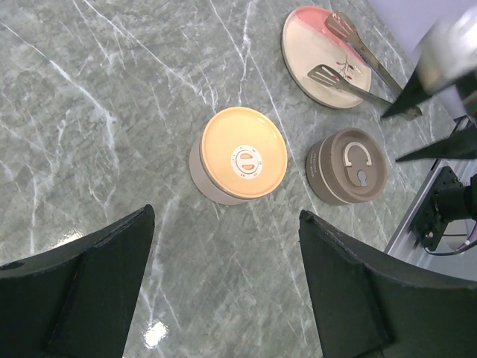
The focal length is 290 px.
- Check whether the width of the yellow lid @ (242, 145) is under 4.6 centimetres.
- No
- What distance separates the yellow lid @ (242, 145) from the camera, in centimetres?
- 35.6 centimetres
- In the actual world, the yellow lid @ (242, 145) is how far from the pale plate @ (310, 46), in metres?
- 0.299 metres
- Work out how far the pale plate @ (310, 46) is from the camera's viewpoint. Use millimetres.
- 534 millimetres
